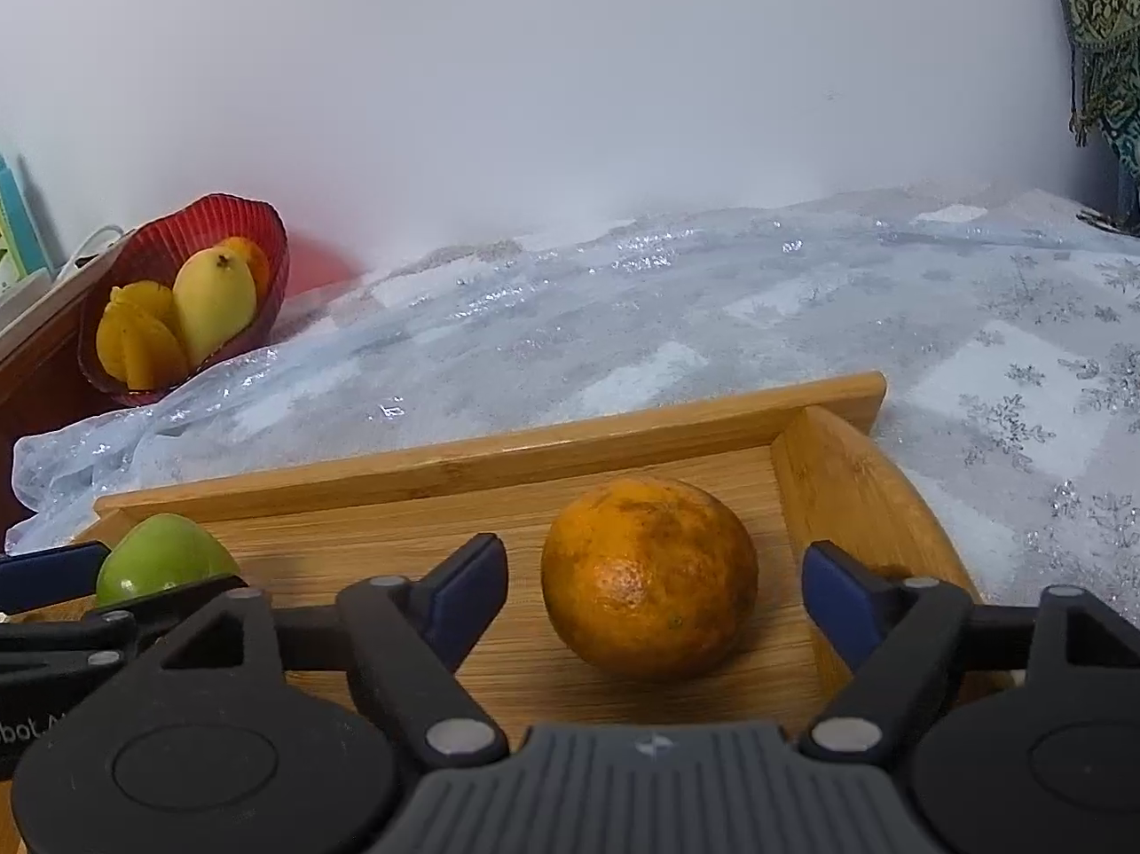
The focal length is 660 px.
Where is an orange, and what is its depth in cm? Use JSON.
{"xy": [649, 576], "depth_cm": 14.1}
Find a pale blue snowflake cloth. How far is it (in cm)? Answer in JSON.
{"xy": [1065, 372], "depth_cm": 24.9}
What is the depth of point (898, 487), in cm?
16.6
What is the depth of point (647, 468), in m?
0.232
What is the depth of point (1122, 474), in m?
0.196
